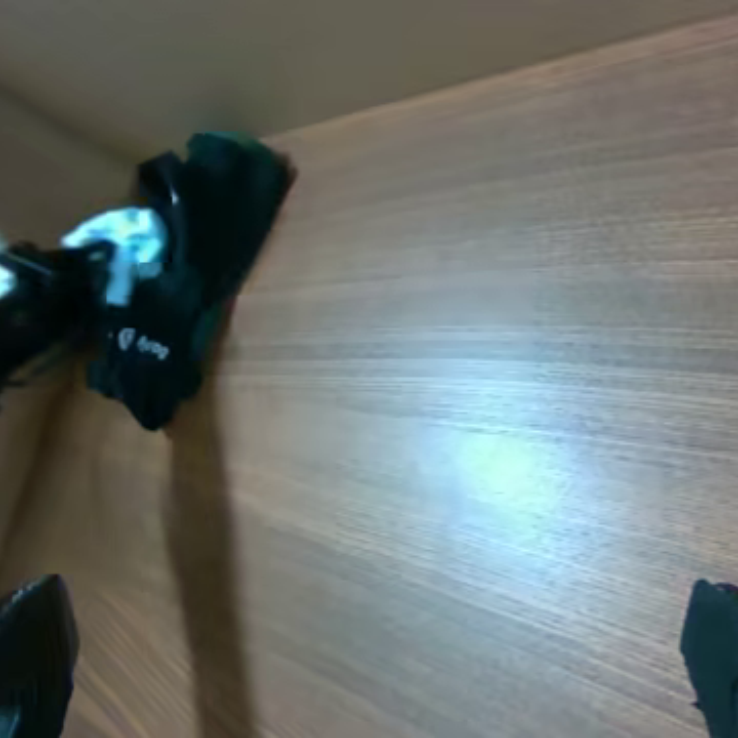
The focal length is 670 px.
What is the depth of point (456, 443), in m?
0.43
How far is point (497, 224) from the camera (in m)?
0.47
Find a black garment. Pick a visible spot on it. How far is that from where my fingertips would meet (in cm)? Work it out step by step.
Where the fingertips would meet: at (394, 610), depth ≈ 9.5 cm
Black garment: at (212, 193), depth ≈ 64.6 cm
Ahead = object depth − fingertip depth = 64.6 − 9.5 = 55.1 cm
Right of the fingertips ≈ -17.8 cm
Down from the fingertips ≈ -20.3 cm
Distance = √(ahead² + right² + down²) = √(55.1² + (-17.8)² + (-20.3)²) = 61.4 cm
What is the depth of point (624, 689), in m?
0.33
